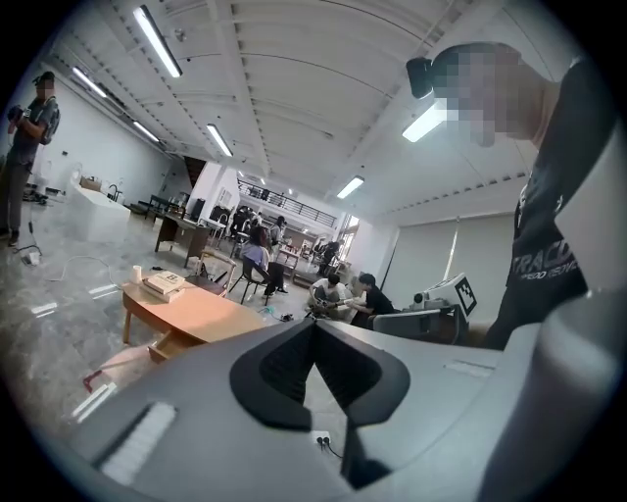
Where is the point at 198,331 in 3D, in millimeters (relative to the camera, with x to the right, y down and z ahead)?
(-599, 440, 597)

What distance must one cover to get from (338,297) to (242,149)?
4.34m

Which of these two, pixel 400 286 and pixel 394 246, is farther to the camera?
pixel 394 246

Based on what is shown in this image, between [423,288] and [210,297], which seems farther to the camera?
[423,288]

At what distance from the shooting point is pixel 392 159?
206.9 cm

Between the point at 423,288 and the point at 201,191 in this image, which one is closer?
the point at 423,288

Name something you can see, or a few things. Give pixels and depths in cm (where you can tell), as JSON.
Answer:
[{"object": "table", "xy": [196, 313], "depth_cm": 72.3}, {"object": "open drawer", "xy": [161, 342]}]

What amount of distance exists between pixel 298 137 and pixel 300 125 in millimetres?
329

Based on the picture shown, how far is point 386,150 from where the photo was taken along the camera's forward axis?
193.6 centimetres

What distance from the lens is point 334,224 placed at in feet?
17.64

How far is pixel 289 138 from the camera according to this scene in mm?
2484

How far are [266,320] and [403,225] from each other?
3841mm

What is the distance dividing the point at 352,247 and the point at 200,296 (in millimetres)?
4771

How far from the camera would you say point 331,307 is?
8.098ft

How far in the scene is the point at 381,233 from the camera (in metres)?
4.30

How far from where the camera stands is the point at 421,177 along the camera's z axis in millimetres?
2132

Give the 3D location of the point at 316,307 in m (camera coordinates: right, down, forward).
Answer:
(0.072, 1.069, 2.545)

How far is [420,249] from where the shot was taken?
2876 mm
